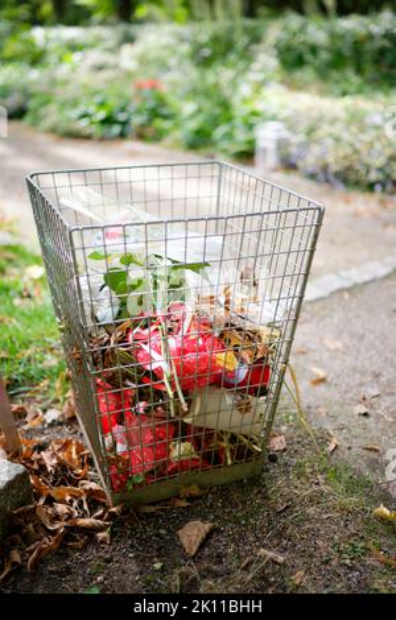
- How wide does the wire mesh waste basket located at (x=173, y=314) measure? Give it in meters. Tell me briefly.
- My estimate is 0.46 m.
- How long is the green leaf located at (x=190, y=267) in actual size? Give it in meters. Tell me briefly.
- It's about 0.07 m long.
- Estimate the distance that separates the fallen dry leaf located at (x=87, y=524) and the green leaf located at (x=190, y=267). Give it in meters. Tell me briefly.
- Around 0.53 m.
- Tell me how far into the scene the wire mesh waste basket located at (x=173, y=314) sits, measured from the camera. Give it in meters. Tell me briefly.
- Estimated at 1.27 m.
